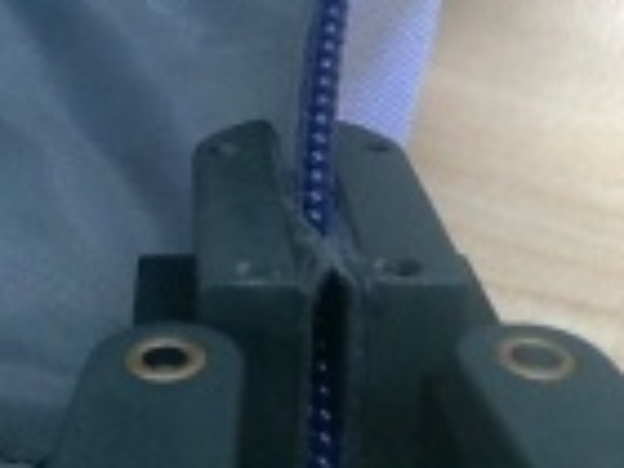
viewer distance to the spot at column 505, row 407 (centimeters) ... 7
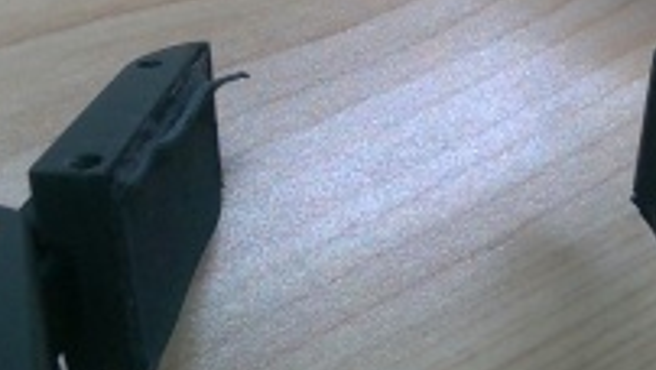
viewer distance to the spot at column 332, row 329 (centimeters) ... 10
